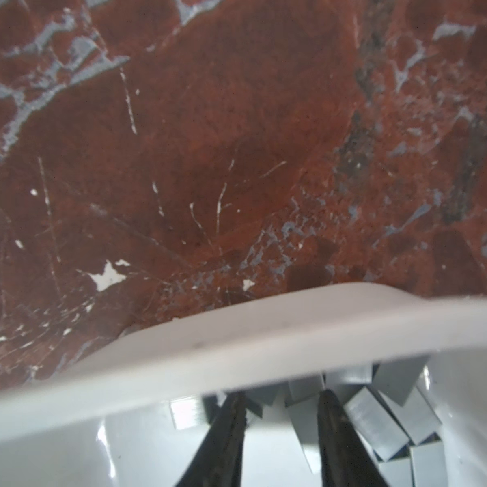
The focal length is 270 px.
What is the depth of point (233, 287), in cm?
10.3
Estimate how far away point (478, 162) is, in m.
0.101
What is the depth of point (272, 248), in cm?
10.2
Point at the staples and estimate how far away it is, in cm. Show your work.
Location: (370, 416)
Opposite edges: (352, 397), (397, 452)
Span in pixels = sqrt((397 - 352)^2 + (452 - 397)^2) = 71 px
True span ≈ 2.7 cm
Depth = focal length * true span / span in pixels = 270 * 2.7 / 71 = 10.3 cm
